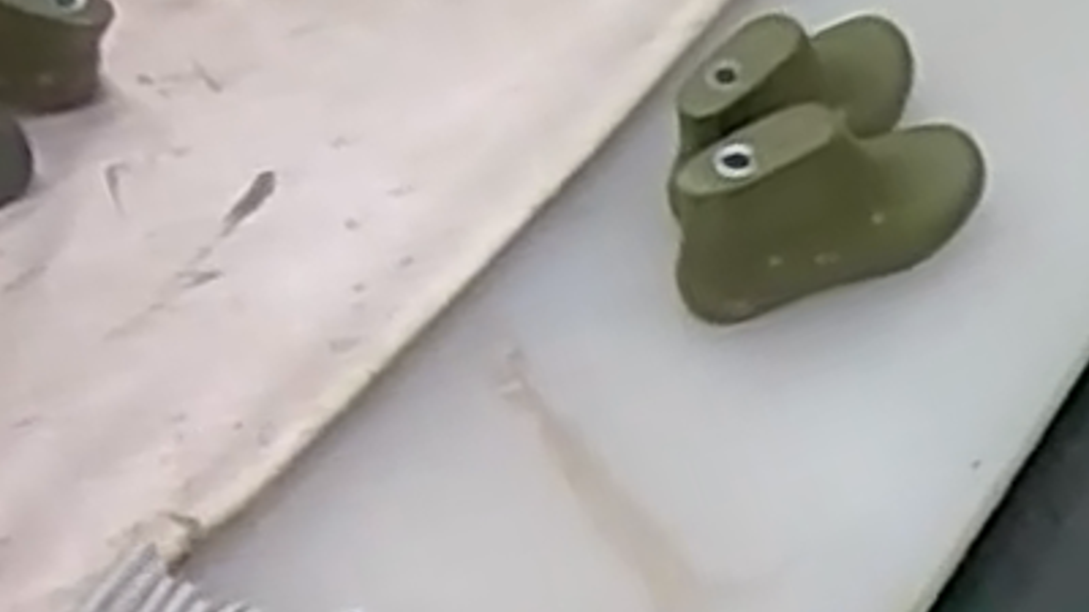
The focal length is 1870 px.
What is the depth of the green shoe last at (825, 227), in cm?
77.6
